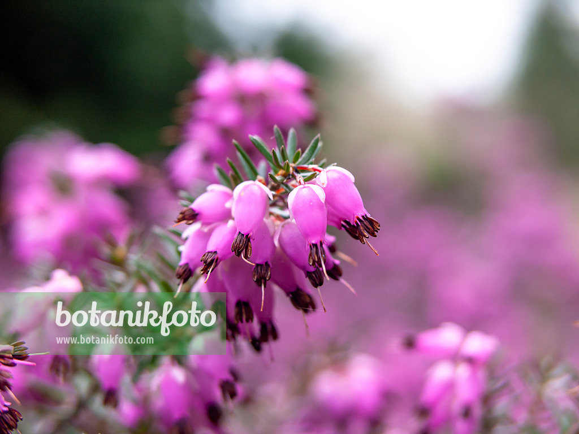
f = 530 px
Depth to the heather sprig @ (271, 231), please.

Approximately 5.1 cm

Estimate the distance from the camera to the green needle-like leaf @ (247, 162).

Approximately 5.7 cm

How far apart, point to point, are the green needle-like leaf @ (247, 162) and the heather sprig @ (271, 231)?

Approximately 1.0 cm

Compute the depth of the bell-shaped flower @ (310, 218) in camera coordinates.

Approximately 4.6 cm

Let me know the depth of point (175, 335).

Approximately 6.2 cm

